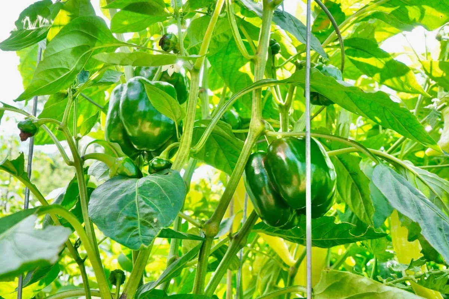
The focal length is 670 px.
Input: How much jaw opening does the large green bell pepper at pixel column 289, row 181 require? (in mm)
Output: 87 mm
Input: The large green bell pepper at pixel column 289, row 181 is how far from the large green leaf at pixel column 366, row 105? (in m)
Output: 0.102 m
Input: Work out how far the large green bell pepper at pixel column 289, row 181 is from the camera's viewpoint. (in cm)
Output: 63.9 cm
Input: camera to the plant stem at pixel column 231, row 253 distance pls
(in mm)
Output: 639 mm
